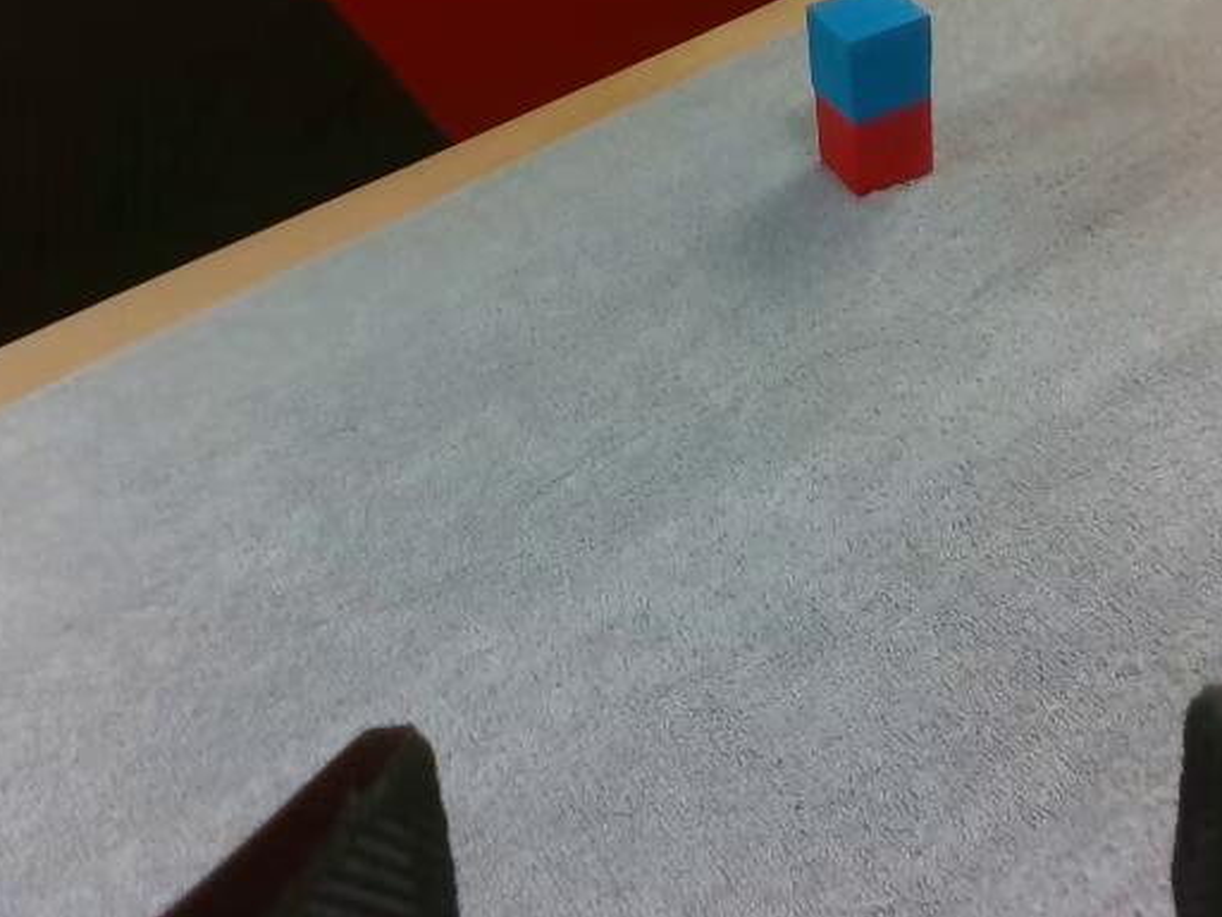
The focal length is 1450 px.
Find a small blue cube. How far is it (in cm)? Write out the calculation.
Pixel: (869, 34)
Endpoints: (810, 58), (929, 48)
Apparent size = √((929 − 810)² + (58 − 48)²) = 119 px
Real size ≈ 5.1 cm
Distance from the camera = focal length × real size ÷ apparent size = 1450 × 5.1 ÷ 119 = 62.1 cm
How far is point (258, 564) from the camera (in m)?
0.510
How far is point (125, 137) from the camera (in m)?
0.884
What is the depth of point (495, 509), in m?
0.516
